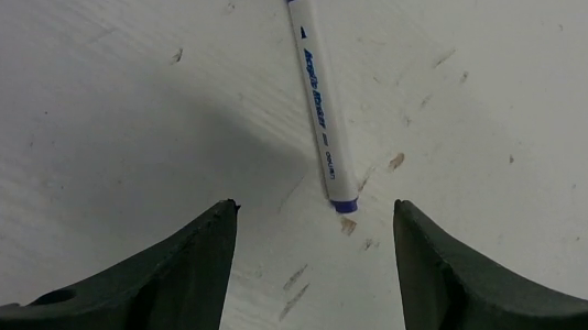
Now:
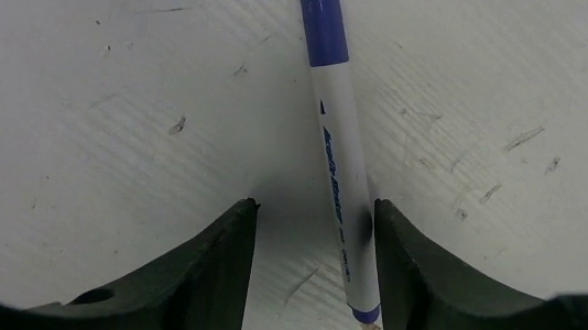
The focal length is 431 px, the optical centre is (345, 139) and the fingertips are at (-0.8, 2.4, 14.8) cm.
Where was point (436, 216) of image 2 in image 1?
[389, 122]
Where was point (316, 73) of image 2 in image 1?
[296, 4]
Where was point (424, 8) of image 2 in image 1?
out of view
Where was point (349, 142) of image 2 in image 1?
[325, 61]
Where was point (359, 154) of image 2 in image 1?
[332, 71]
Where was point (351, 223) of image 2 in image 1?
[332, 127]
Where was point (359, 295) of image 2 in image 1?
[341, 189]
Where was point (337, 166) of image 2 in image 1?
[319, 80]
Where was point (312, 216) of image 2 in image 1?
[296, 132]
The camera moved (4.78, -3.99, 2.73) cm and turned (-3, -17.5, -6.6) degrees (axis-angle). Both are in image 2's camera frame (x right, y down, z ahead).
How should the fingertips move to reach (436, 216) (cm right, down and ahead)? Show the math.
In image 1: (389, 122)
Lens distortion: small
Without the rotation = (389, 122) rotated by (3, 17.5, 6.6) degrees = (534, 111)
Parallax in y = 111 − 216 = -105 px
Pixels from centre = 111 − 139 = -28 px
Depth = (focal length × move down − pixels from centre × move ahead) / parallax = (431 × (-3.99) − (-28) × 2.73) / (-105) = (-1719.69 − (-76.44)) / (-105) = -1643.25 / (-105) = 15.7 cm
Right of the camera = (x − centre x) × depth / focal length = (436 − 345) × 15.7 / 431 = 3.3 cm
Down from the camera = (y − centre y) × depth / focal length = (216 − 139) × 15.7 / 431 = 2.8 cm
Offset = (right, down, depth) − fingertips = (3.3, 2.8, 15.7) − (-0.8, 2.4, 14.8) = (4.1, 0.4, 0.9) cm
Would closing now pinch that exact spot? maybe
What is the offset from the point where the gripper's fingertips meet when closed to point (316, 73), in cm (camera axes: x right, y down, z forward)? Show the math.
In image 1: (296, 4)
Lens distortion: small
Without the rotation = (296, 4) rotated by (3, 17.5, 6.6) degrees = (447, -21)
Parallax in x = 447 − 316 = 131 px
Pixels from centre = 447 − 345 = 102 px
Depth = (focal length × move right − pixels from centre × move ahead) / parallax = (431 × 4.78 − 102 × 2.73) / 131 = (2060.18 − 278.46) / 131 = 1781.72 / 131 = 13.6 cm
Right of the camera = (x − centre x) × depth / focal length = (316 − 345) × 13.6 / 431 = -0.9 cm
Down from the camera = (y − centre y) × depth / focal length = (73 − 139) × 13.6 / 431 = -2.1 cm
Offset = (right, down, depth) − fingertips = (-0.9, -2.1, 13.6) − (-0.8, 2.4, 14.8) = (-0.1, -4.5, -1.2) cm
Would closing now pinch that exact spot? no
